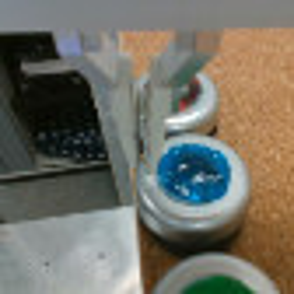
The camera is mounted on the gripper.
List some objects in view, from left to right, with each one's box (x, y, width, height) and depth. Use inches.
- metal plate: [0, 206, 144, 88], 27.3 in
- silver jar with red top: [136, 74, 81, 62], 10.0 in
- silver jar with blue top: [136, 133, 112, 115], 8.0 in

